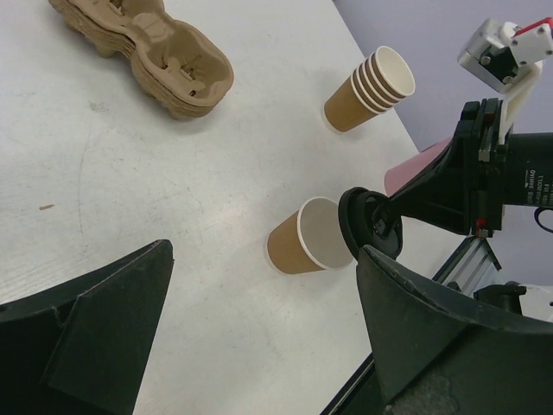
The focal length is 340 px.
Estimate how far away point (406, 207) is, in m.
0.327
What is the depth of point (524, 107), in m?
0.660
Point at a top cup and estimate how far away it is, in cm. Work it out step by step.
Position in the image: (392, 71)
Edges: (376, 50), (409, 95)
Span in the image = √((409 − 376)² + (95 − 50)²) = 56 px
Physical span ≈ 8.5 cm
Depth = focal length × physical span ÷ span in the image = 340 × 8.5 ÷ 56 = 51.6 cm
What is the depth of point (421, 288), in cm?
9.3
